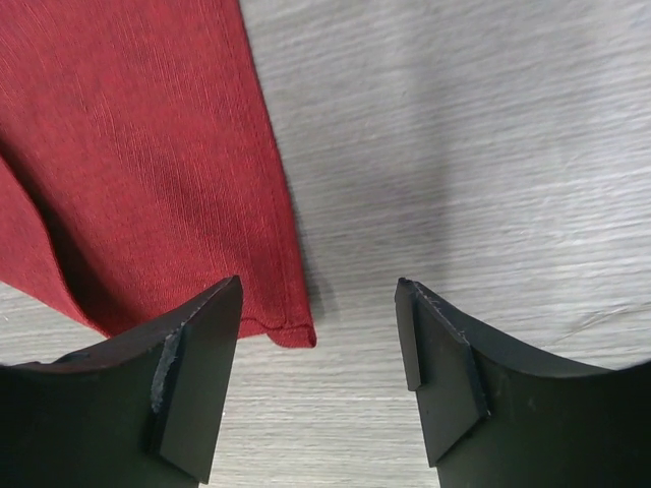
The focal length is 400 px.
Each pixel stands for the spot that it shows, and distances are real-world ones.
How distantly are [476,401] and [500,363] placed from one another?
0.010 metres

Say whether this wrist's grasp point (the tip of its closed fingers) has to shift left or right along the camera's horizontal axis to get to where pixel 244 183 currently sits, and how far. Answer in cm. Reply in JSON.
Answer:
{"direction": "left", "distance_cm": 3.3}

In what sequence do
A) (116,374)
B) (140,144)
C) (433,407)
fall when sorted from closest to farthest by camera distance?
(116,374) < (433,407) < (140,144)

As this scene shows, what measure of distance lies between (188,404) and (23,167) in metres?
0.177

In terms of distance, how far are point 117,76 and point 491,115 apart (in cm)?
15.9

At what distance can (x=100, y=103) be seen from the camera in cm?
18.1

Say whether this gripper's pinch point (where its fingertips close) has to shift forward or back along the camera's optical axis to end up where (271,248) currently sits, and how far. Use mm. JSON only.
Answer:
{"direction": "forward", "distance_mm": 27}

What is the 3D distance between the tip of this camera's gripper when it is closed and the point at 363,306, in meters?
0.033

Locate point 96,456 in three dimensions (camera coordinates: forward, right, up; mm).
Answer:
(62, -37, -34)

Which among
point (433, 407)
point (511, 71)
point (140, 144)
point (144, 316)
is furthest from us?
point (144, 316)

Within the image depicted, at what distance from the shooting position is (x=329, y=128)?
0.523 ft

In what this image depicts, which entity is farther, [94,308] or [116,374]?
[94,308]

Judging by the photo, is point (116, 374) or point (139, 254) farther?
point (139, 254)

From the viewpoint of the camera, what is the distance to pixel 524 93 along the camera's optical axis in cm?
13.9

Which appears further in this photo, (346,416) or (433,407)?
(346,416)

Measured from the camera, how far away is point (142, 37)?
0.552 feet

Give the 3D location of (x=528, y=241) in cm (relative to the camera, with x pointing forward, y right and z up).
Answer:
(15.1, 7.7, 0.1)

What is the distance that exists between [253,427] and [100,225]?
0.130 m

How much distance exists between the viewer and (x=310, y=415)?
0.642ft

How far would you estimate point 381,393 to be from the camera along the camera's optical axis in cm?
18.3

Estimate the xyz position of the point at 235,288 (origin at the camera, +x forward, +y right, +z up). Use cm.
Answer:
(14.2, -3.3, -1.6)

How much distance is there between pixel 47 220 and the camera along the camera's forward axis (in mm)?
204

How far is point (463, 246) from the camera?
0.516ft

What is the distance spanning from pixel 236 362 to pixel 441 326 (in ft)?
0.428

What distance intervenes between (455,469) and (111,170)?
0.186 metres

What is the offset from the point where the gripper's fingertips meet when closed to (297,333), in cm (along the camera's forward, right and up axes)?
(2.7, -1.0, -2.2)

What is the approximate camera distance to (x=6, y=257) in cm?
21.0
